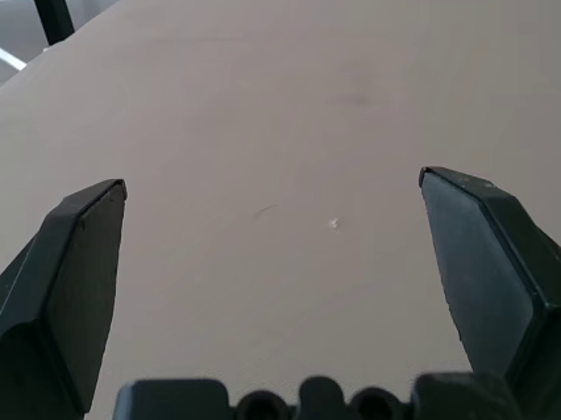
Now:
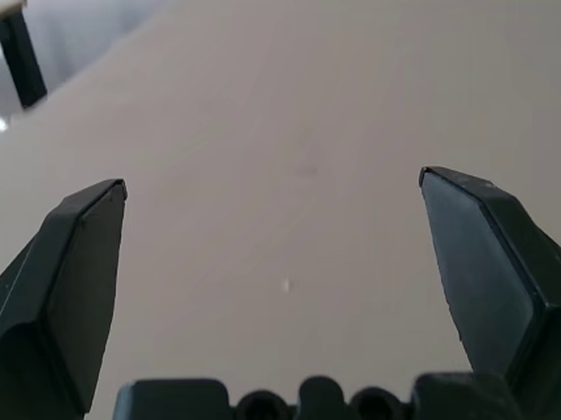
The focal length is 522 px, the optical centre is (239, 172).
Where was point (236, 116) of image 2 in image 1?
[272, 52]
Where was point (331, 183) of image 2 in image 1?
[372, 119]
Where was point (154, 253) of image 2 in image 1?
[188, 183]
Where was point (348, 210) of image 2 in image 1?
[390, 145]
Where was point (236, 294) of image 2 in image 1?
[273, 225]
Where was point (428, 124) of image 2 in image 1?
[477, 62]
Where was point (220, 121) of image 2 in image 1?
[255, 57]
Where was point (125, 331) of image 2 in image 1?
[159, 257]
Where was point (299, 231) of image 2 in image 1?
[339, 165]
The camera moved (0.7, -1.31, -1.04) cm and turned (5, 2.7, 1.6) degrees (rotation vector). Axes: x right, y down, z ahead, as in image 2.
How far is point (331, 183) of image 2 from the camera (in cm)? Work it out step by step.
In image 1: (372, 119)
Lens distortion: small
Without the rotation = (372, 119) rotated by (-5, -2.7, -1.6) degrees = (345, 162)
Disparity in y = 162 - 183 = -21 px
Pixels from centre = 162 - 172 = -10 px
Depth = (focal length * move down - pixels from centre * move ahead) / disparity = (522 * (-1.31) - (-10) * (-1.04)) / (-21) = (-683.82 - 10.4) / (-21) = -694.22 / (-21) = 33.1 cm
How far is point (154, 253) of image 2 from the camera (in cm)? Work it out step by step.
In image 1: (188, 183)
Lens distortion: small
Without the rotation = (188, 183) rotated by (-5, -2.7, -1.6) degrees = (164, 231)
Disparity in y = 231 - 253 = -22 px
Pixels from centre = 231 - 172 = 59 px
Depth = (focal length * move down - pixels from centre * move ahead) / disparity = (522 * (-1.31) - 59 * (-1.04)) / (-22) = (-683.82 - (-61.36)) / (-22) = -622.46 / (-22) = 28.3 cm
